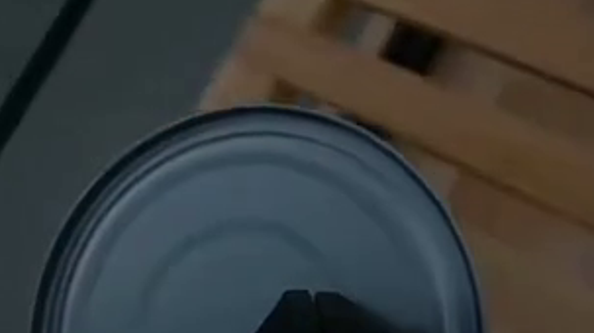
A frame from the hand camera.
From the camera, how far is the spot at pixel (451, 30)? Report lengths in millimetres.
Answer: About 145 millimetres.
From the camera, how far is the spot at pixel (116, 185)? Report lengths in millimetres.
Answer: About 126 millimetres.
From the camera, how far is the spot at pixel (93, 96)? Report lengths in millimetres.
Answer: About 1168 millimetres.
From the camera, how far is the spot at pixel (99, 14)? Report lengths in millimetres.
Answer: About 1219 millimetres.
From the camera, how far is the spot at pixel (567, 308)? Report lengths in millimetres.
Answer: About 123 millimetres.
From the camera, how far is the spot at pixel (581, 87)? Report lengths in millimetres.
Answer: About 136 millimetres.
